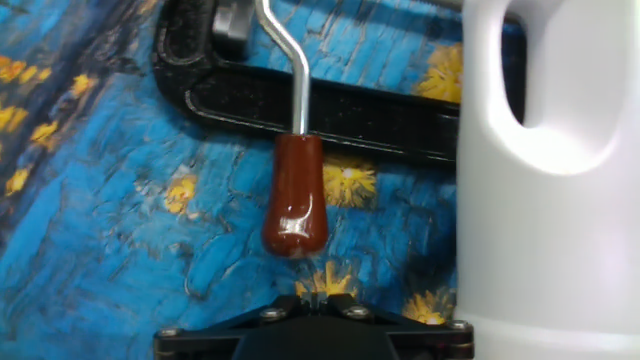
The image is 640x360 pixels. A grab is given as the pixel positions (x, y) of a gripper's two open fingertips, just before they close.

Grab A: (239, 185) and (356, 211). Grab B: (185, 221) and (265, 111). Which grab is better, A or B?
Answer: A

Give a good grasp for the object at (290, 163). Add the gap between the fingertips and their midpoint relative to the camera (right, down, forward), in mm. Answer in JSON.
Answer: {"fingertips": [[251, 198], [338, 202]], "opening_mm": 56, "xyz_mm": [-18, 16, 294]}

